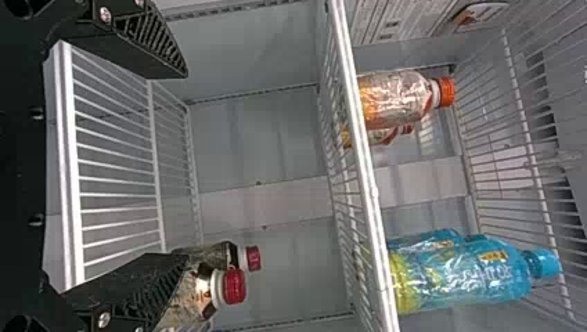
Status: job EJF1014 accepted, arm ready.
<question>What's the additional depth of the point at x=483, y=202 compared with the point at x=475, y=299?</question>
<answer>10.6 inches.</answer>
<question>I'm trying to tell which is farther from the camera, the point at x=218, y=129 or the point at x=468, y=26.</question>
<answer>The point at x=218, y=129.</answer>
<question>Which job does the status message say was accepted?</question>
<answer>EJF1014</answer>
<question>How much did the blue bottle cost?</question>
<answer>The photo can't tell me that.</answer>
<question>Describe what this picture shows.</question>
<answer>A view from a gripper camera of plastic drink bottles and white wire racks inside what looks like a fridge or display cooler.</answer>
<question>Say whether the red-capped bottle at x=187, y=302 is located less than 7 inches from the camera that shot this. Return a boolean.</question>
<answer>False</answer>
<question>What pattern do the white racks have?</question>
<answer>Rows of parallel wire bars</answer>
